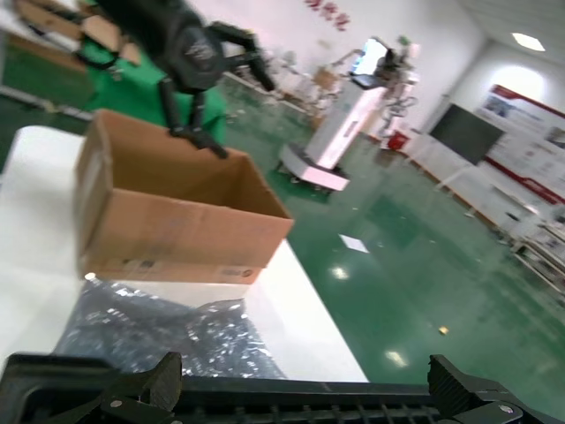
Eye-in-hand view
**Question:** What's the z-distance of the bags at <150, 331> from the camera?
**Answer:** approximately 45.7 cm

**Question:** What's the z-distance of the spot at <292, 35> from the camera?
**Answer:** approximately 667.8 cm

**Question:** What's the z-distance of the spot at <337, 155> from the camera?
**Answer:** approximately 346.7 cm

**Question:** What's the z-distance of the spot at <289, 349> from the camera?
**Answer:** approximately 60.2 cm

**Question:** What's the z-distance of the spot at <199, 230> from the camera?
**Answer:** approximately 53.6 cm

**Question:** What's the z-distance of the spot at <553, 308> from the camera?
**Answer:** approximately 496.5 cm

